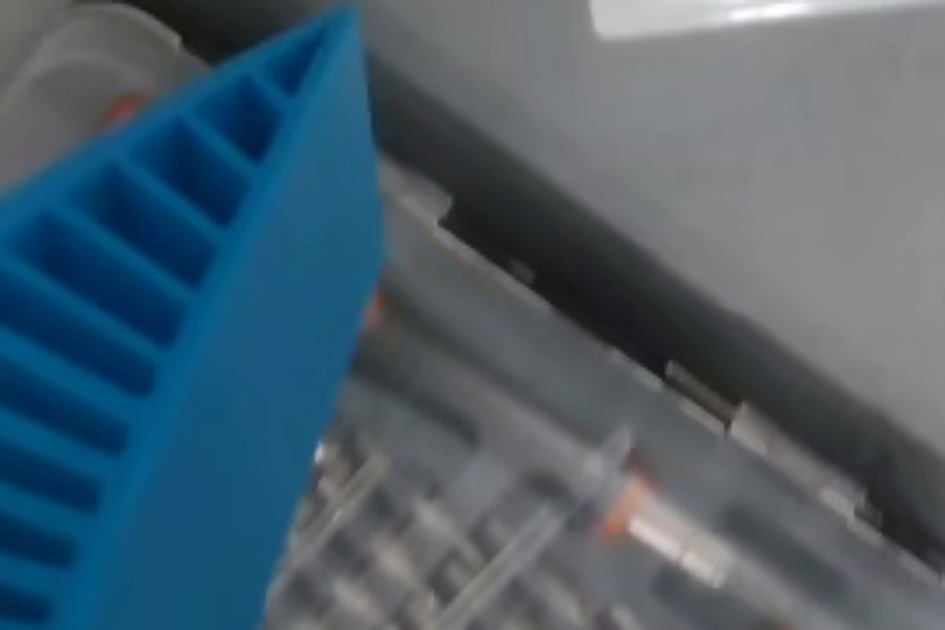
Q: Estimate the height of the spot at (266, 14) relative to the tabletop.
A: about 0.0 centimeters
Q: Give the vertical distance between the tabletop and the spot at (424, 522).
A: about 2.1 centimeters
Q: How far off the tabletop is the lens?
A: about 28.2 centimeters
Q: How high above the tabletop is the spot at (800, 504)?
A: about 1.6 centimeters
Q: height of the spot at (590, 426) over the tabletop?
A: about 1.9 centimeters
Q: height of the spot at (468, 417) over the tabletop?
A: about 2.0 centimeters
